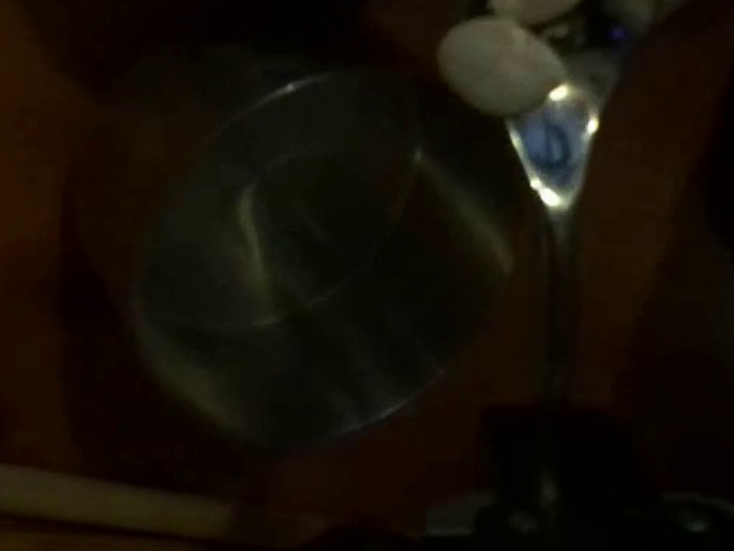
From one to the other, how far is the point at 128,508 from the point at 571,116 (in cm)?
20.1

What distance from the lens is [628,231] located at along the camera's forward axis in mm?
293

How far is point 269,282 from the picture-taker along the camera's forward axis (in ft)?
0.732

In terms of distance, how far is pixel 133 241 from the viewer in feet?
0.598

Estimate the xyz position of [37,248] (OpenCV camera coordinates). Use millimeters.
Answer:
(-75, -6, 239)

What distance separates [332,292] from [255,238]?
0.089 ft

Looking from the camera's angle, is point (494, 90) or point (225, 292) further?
point (225, 292)

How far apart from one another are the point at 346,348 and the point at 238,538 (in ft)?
0.389

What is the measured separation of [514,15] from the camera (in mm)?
143

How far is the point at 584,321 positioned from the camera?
311mm

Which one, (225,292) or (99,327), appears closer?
(225,292)

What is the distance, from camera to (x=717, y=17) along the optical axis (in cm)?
25.4

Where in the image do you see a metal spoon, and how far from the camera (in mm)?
[558, 142], 148 mm

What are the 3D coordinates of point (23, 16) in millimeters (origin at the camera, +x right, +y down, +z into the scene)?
(-66, -49, 204)

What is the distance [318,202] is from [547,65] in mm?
81

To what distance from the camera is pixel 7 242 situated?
0.235 metres

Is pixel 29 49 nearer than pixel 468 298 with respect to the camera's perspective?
Yes

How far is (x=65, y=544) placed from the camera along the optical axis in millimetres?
293

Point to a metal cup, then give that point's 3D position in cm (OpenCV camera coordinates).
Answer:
(315, 369), at (-1.1, 2.1, 23.1)
